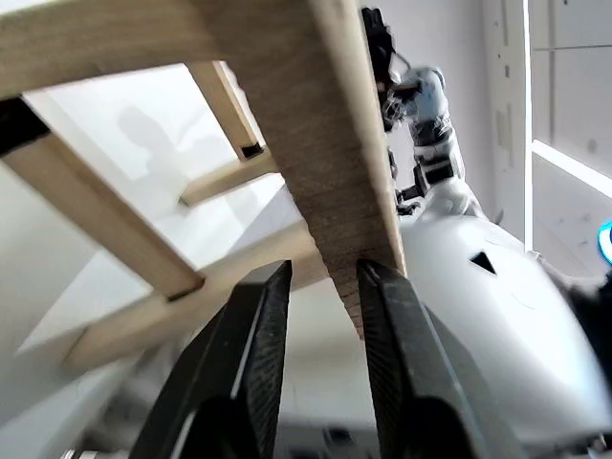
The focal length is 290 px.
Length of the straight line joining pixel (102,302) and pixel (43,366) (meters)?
0.059 m
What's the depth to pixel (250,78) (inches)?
2.5 in
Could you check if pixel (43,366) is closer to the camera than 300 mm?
Yep
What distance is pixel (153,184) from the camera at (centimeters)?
31.1 cm
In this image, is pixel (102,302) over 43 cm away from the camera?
Nope
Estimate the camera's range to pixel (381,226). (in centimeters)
8.7 cm
